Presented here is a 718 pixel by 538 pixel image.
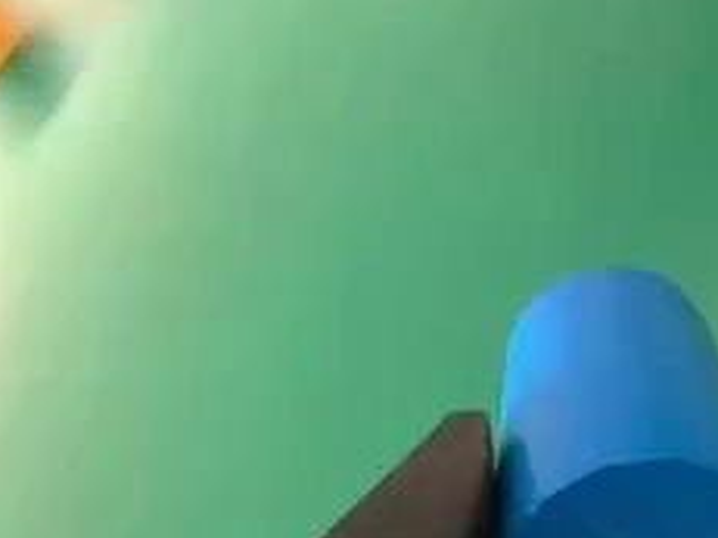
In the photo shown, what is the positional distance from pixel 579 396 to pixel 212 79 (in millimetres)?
332

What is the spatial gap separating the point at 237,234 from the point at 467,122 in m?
0.088

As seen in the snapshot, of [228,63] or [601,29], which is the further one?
[228,63]

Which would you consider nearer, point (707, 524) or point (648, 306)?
point (707, 524)

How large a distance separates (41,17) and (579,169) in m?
0.260

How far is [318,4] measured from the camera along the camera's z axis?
1.353 feet

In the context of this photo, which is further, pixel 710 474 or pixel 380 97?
pixel 380 97

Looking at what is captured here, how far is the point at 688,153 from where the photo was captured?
1.036ft

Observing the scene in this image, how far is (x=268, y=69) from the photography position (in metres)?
0.401

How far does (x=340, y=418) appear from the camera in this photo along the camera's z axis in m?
0.306

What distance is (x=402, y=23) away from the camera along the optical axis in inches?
15.42

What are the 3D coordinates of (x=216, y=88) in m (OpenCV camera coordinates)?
(-0.053, -0.069, 0.405)

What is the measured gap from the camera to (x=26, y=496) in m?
0.330

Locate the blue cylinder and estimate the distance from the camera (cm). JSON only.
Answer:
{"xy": [641, 505], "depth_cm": 8.0}

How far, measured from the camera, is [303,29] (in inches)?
16.04

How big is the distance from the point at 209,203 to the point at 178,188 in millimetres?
17

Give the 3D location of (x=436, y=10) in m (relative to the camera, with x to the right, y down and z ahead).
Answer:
(0.031, -0.099, 0.390)

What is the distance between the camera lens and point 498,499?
0.303 feet
